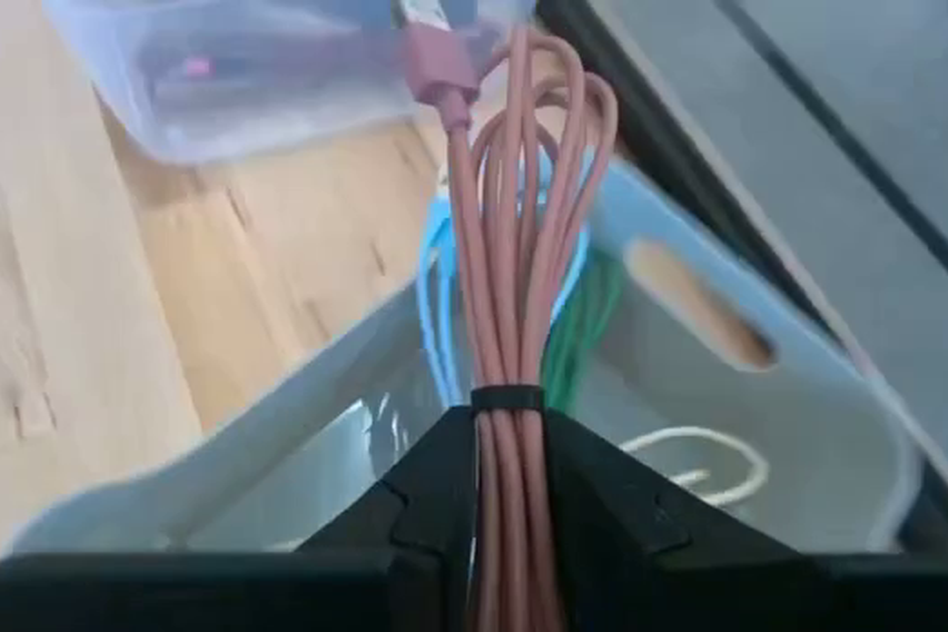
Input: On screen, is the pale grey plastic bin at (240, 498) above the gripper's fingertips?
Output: No.
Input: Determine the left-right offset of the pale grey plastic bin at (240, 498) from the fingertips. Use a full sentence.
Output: The TCP must translate sideways to align with the pale grey plastic bin at (240, 498), by 80 millimeters to the left.
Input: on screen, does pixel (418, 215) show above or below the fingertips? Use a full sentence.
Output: In the photo, pixel (418, 215) is above the fingertips.
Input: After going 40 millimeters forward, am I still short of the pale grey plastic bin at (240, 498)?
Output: Yes
